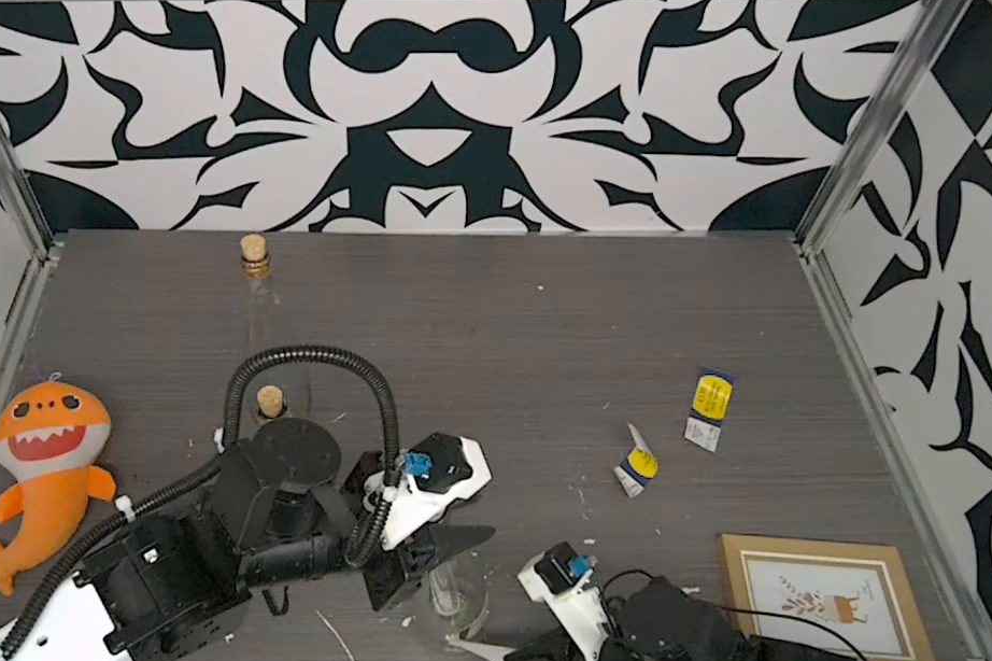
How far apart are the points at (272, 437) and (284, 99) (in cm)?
68.9
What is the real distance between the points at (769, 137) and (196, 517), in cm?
97.8
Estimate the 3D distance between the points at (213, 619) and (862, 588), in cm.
74.7
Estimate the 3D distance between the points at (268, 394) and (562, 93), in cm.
61.5
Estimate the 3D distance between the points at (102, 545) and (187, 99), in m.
0.731
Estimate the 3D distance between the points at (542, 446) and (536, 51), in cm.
49.8
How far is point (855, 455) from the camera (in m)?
1.020
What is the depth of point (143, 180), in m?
1.182
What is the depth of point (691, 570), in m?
0.913
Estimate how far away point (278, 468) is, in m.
0.487
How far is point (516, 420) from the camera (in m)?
1.025
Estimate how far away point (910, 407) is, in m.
1.070
